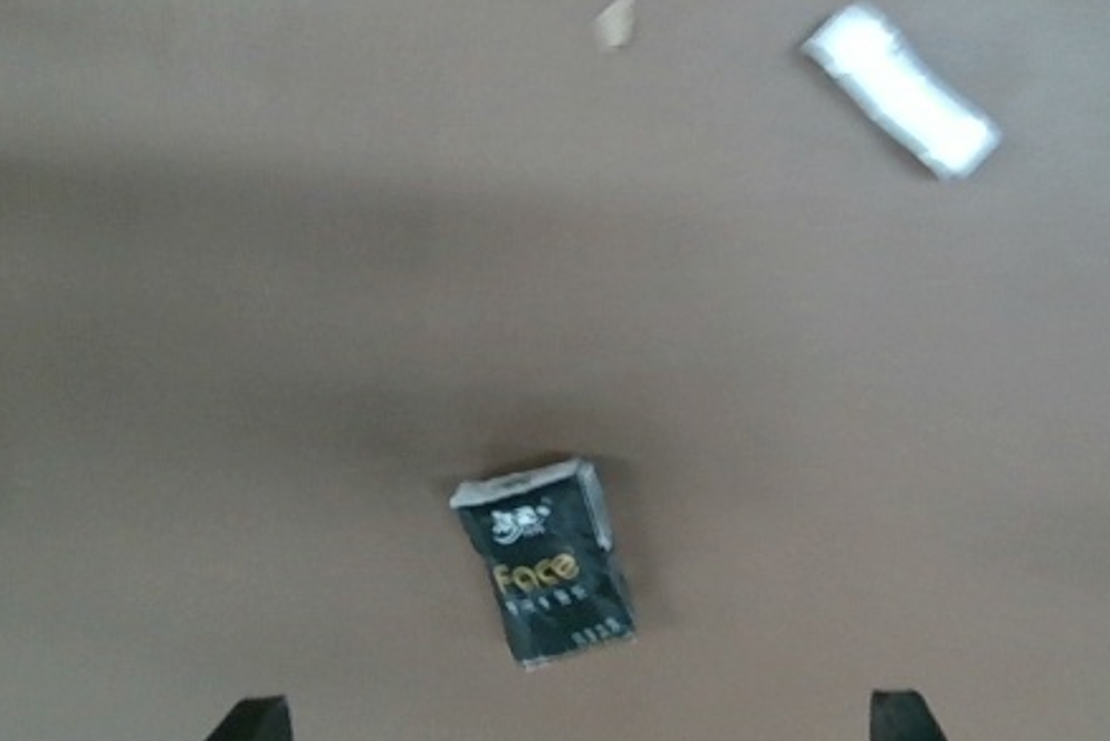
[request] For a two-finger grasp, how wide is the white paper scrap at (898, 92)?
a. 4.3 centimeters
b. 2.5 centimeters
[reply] b
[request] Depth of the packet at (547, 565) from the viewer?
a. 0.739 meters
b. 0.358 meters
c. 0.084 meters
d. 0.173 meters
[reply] b
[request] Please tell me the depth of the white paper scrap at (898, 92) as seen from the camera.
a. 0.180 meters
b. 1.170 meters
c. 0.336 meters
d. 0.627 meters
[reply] c
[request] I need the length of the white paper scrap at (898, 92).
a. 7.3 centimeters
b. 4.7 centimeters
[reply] a
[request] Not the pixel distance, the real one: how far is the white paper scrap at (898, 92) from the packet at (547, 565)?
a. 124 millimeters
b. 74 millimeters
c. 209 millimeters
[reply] c
